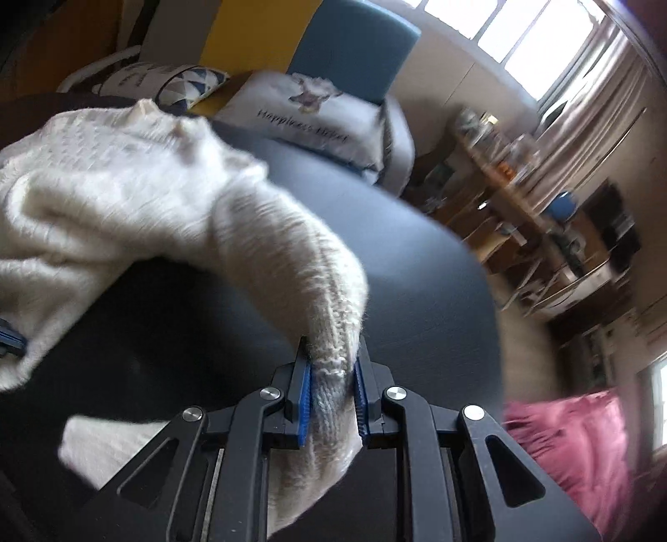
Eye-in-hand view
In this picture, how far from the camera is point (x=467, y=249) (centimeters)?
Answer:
41.6
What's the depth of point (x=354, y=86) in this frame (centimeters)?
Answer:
75.9
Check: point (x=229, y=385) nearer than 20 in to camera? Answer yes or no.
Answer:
Yes
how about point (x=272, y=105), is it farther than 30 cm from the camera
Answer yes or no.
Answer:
Yes
